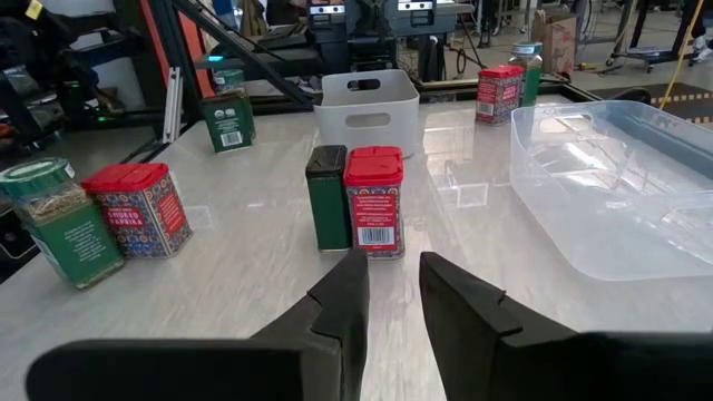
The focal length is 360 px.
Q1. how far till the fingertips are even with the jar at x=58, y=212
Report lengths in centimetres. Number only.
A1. 16.0

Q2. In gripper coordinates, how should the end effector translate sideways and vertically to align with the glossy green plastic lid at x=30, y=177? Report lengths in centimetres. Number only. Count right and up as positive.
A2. -25.7, -2.0

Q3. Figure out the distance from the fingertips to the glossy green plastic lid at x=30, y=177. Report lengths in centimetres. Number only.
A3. 30.3

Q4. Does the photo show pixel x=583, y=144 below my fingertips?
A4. no

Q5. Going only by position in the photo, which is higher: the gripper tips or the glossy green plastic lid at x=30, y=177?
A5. the glossy green plastic lid at x=30, y=177

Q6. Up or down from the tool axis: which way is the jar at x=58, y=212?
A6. down

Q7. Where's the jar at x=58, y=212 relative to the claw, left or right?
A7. left

